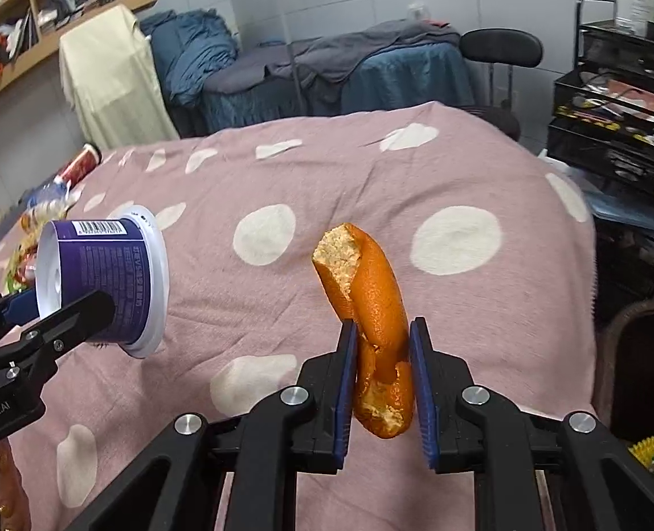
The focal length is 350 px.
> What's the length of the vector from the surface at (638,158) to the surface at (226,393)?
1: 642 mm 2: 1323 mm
1
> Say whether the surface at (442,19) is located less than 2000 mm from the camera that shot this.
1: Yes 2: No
1
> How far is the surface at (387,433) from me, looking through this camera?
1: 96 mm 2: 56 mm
1
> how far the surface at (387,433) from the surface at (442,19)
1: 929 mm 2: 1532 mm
2
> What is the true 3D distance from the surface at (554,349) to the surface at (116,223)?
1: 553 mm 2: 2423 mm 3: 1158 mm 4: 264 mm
4
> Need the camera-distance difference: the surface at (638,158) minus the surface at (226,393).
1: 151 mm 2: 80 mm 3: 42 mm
1
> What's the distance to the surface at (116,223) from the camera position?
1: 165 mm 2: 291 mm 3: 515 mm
1
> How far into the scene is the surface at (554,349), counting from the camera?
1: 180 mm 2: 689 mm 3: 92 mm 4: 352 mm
1
